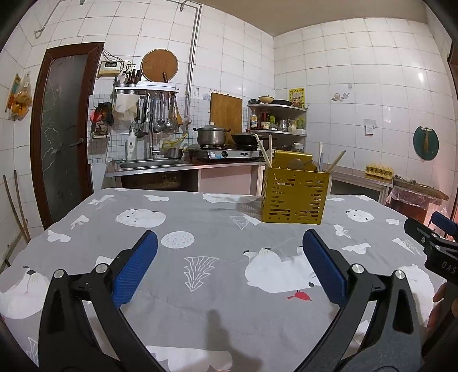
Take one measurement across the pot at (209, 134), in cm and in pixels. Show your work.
Physical size ~ 18.6 cm
Edge pixels: (211, 145), (212, 123)
Size in pixels = sqrt((212 - 211)**2 + (145 - 123)**2) = 22 px
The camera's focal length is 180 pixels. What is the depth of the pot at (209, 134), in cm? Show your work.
Depth = focal length * physical size / size in pixels = 180 * 18.6 / 22 = 152.2 cm
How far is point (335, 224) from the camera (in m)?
0.38
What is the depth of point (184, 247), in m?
0.28
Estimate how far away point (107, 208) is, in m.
0.37
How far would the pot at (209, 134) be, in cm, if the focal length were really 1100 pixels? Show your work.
Depth = focal length * physical size / size in pixels = 1100 * 18.6 / 22 = 930.0 cm
